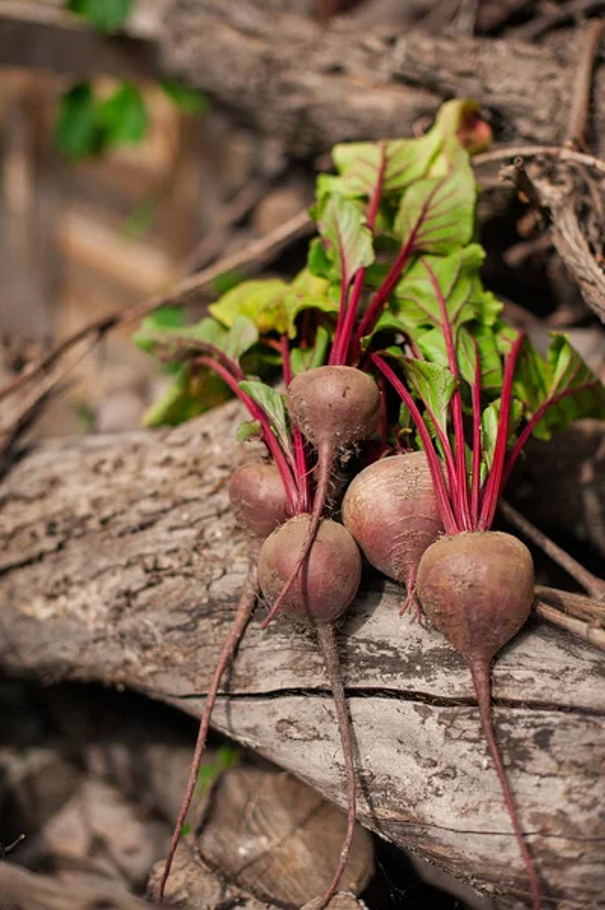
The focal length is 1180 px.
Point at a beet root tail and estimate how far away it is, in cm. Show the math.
Location: (206, 712)
Endpoints: (158, 900), (255, 560)
Size in pixels = √((255 - 158)² + (900 - 560)²) = 354 px
Physical size ≈ 20.3 cm
Depth = focal length · physical size / size in pixels = 1180 · 20.3 / 354 = 67.7 cm
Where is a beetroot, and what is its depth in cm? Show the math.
Location: (319, 613)
Endpoints: (304, 516), (328, 901)
Size in pixels = √((328 - 304)² + (901 - 516)²) = 386 px
Physical size ≈ 20.4 cm
Depth = focal length · physical size / size in pixels = 1180 · 20.4 / 386 = 62.4 cm
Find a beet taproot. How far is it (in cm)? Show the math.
Location: (481, 625)
Endpoints: (466, 534), (536, 907)
Size in pixels = √((536 - 466)² + (907 - 534)²) = 380 px
Physical size ≈ 19.3 cm
Depth = focal length · physical size / size in pixels = 1180 · 19.3 / 380 = 59.9 cm
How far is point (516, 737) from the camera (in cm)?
61.0
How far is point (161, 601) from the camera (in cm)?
73.6
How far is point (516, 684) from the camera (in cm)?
61.8
